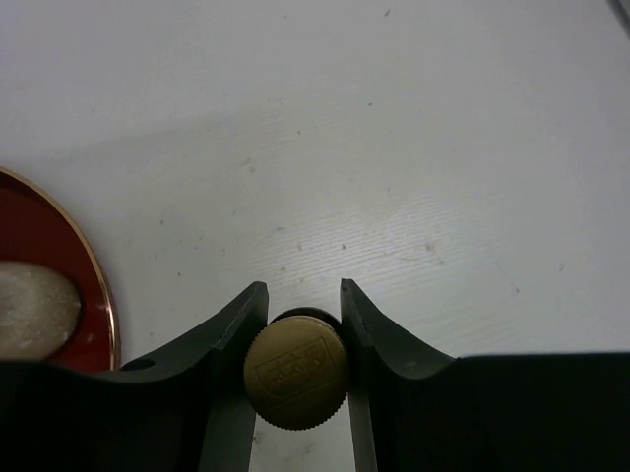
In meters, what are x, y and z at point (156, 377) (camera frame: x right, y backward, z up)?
(-0.025, -0.060, -0.022)

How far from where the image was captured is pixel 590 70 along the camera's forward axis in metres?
0.31

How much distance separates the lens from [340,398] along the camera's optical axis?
0.317 feet

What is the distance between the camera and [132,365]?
0.242ft

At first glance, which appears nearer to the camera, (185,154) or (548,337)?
(548,337)

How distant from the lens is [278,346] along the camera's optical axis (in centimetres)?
9.8

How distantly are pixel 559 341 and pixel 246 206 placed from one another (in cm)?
23.5

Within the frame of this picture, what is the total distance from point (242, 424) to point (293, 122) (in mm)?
237

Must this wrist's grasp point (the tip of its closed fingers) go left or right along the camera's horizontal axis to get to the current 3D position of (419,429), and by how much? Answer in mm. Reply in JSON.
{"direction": "right", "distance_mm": 19}

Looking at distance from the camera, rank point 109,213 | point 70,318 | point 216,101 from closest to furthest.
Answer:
1. point 70,318
2. point 109,213
3. point 216,101

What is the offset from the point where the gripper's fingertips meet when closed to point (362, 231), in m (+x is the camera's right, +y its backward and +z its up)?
(0.038, -0.126, 0.025)

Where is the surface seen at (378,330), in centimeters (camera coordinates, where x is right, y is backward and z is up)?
(1.5, -9.3, -2.2)

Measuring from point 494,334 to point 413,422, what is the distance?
0.23 m

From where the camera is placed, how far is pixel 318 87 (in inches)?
11.93

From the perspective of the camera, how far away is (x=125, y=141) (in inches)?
11.44

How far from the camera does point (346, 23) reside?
12.53 inches

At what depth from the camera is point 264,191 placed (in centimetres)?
28.2

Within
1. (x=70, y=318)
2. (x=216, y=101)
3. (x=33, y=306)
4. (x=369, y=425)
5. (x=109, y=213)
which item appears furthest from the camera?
(x=216, y=101)

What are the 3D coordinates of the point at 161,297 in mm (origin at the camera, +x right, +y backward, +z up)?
(-106, -263, -40)

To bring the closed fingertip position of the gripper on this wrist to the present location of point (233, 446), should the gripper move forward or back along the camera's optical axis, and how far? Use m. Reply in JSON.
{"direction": "back", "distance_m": 0.056}

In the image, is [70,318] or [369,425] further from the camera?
[70,318]

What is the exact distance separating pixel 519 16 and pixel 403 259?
9.30 inches

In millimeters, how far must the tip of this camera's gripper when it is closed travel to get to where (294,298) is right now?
117

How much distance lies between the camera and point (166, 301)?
0.861 ft

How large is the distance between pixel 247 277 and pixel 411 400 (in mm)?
228

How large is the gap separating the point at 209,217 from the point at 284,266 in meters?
0.07
